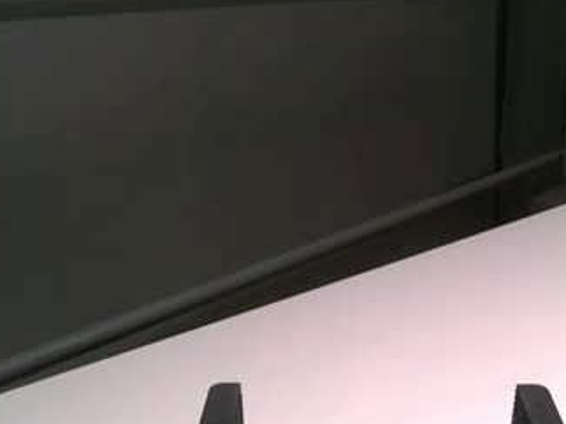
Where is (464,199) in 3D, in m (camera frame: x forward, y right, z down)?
(1.162, 0.313, -0.021)

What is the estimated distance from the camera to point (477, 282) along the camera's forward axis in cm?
52.3

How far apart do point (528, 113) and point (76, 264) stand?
1.085 m

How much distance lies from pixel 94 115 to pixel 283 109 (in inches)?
12.43

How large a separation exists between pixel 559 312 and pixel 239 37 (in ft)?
2.214

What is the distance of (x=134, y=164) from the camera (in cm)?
93.4

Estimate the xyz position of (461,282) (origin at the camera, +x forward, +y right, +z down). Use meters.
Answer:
(0.525, 0.139, 0.055)

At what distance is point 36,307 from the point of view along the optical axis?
2.906 feet

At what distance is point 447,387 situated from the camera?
0.388 metres

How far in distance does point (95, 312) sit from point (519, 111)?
1.038 m

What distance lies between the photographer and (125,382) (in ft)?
1.370

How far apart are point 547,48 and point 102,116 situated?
1092mm

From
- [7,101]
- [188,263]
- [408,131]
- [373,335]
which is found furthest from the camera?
[408,131]

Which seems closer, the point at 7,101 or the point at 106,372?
the point at 106,372

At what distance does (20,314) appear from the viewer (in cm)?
87.4

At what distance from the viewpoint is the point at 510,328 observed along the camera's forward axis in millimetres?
449

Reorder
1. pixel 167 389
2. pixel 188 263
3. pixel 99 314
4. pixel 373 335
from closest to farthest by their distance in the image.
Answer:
pixel 167 389, pixel 373 335, pixel 99 314, pixel 188 263

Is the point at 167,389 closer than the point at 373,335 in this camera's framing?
Yes

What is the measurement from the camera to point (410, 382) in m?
0.397

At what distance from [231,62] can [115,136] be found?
20.7 cm

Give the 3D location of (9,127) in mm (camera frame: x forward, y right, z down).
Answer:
(817, -312, -97)

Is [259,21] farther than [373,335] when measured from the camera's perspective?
Yes

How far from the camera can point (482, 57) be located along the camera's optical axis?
55.07 inches
